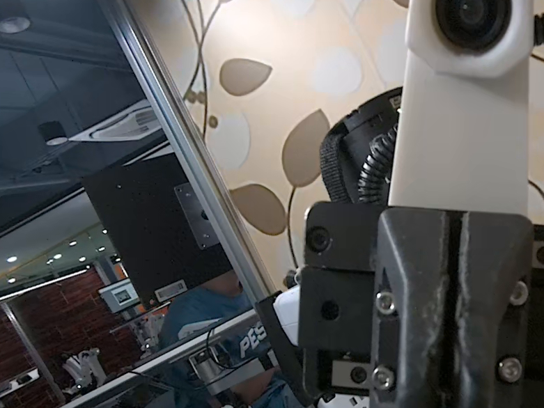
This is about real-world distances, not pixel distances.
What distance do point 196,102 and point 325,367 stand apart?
0.710 meters

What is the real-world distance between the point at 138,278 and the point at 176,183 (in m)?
0.169

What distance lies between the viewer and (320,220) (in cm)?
15.4

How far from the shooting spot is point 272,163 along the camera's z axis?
797 millimetres

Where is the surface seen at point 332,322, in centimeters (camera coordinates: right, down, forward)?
(2.0, 3.7, 15.8)

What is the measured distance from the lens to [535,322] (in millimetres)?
135

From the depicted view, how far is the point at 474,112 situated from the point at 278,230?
2.222ft

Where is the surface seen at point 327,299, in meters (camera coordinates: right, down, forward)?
(0.018, 0.030, 0.159)

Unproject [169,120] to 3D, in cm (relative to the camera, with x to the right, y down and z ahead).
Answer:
(-13.8, -11.4, 84.0)

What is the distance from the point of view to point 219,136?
83.0 cm

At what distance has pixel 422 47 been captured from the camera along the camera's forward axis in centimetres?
13.6

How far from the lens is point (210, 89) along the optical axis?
82.5cm

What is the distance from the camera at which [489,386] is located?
0.237 feet

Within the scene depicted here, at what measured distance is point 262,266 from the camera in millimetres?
830

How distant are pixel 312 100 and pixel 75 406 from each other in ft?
2.072

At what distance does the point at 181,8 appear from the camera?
826 millimetres
